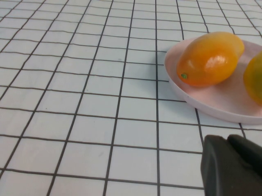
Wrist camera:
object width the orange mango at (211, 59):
6.5 centimetres.
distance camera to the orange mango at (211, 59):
29.4 centimetres.
